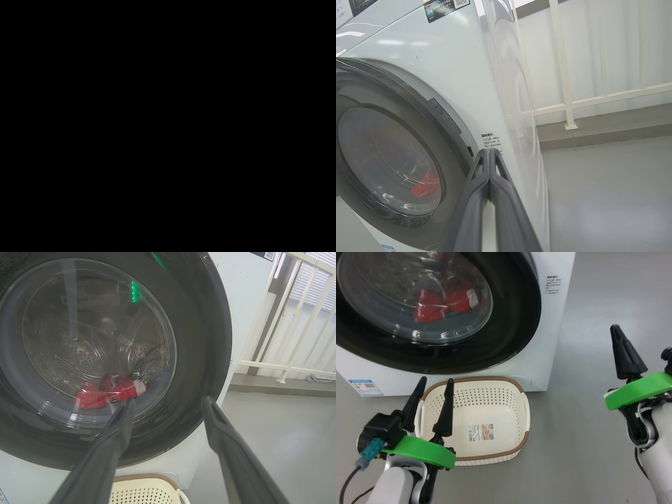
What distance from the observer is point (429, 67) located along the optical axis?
0.250m

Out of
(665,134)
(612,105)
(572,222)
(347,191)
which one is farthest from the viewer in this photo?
(612,105)

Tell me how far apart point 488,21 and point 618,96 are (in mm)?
977

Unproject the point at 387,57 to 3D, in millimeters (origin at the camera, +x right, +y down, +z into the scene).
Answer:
(-189, -112, 254)

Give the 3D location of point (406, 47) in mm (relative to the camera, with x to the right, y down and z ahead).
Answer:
(-150, -122, 244)

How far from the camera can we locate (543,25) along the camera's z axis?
97.2 cm

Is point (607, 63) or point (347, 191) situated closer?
point (347, 191)

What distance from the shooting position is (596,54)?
0.991 meters

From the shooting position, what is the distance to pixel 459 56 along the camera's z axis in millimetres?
237

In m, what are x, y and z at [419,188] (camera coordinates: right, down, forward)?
(-0.243, 0.180, 0.464)

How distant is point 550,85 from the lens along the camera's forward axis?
108.6 cm

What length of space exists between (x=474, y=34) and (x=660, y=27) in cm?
112.4

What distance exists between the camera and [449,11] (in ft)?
0.718

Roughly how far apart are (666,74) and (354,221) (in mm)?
1969

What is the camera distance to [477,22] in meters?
0.219

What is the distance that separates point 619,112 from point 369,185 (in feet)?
4.332

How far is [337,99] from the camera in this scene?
276mm

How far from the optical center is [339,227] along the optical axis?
2.911 feet

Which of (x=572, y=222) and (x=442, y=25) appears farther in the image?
(x=572, y=222)

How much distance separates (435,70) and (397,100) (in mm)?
71

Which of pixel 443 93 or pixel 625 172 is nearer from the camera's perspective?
pixel 443 93

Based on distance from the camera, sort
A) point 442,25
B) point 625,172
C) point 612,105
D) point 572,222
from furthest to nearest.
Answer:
point 612,105 → point 625,172 → point 572,222 → point 442,25

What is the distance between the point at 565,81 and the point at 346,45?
983 millimetres
